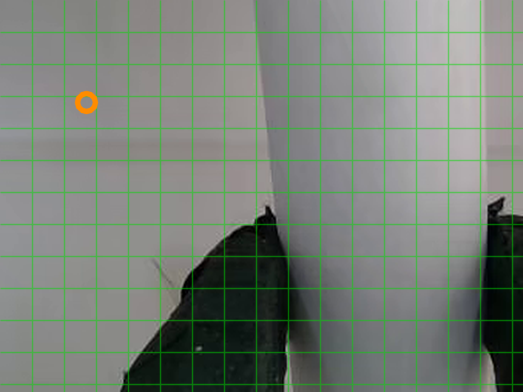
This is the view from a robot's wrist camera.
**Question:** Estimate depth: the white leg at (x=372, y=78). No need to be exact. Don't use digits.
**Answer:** three inches

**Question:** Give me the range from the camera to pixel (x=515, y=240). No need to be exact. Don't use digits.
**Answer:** three inches

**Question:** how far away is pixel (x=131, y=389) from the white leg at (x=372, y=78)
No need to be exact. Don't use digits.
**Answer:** two inches

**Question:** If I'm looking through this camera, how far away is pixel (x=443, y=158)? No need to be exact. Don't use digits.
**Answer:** three inches

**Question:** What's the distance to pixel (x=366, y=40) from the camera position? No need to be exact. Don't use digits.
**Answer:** three inches

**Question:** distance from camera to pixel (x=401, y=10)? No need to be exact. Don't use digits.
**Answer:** three inches

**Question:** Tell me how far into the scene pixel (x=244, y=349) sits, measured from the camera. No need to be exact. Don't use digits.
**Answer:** three inches

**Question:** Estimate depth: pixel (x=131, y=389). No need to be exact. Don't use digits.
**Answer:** three inches

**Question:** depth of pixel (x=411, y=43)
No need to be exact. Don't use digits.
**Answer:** three inches

